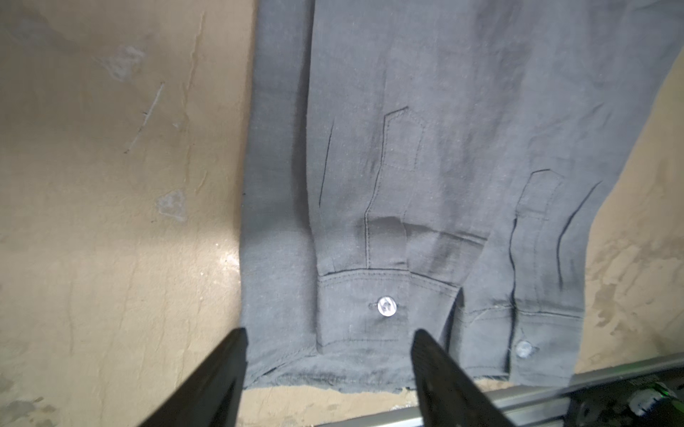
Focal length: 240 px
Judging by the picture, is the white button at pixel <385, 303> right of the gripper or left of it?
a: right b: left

a

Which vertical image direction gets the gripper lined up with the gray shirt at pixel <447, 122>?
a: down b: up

b

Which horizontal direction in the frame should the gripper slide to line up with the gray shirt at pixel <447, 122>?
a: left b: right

b

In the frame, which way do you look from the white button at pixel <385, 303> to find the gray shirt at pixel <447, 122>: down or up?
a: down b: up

b

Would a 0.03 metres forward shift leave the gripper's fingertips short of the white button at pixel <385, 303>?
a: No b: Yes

b

